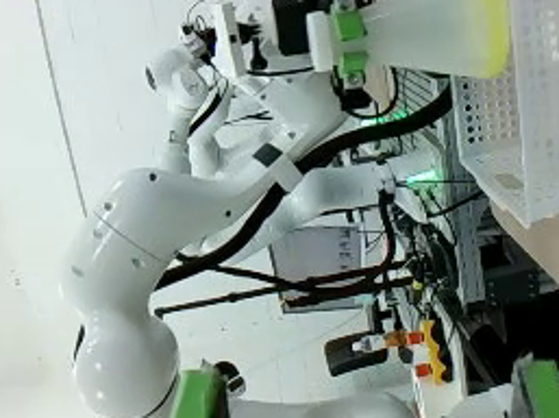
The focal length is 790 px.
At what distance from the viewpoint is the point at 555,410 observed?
124mm

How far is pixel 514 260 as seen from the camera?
209.3 cm

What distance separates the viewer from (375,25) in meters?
0.674

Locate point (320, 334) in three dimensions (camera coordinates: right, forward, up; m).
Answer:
(0.237, 4.545, -0.731)

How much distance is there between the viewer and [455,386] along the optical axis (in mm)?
2081

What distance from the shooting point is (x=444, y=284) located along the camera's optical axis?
7.117 ft

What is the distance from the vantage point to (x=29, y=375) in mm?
4656

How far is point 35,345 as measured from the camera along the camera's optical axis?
4591mm

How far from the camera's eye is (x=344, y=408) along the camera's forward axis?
0.952 meters

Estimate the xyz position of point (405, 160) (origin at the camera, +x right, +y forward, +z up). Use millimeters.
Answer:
(333, 2057, 130)

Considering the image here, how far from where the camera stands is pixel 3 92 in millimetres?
4048
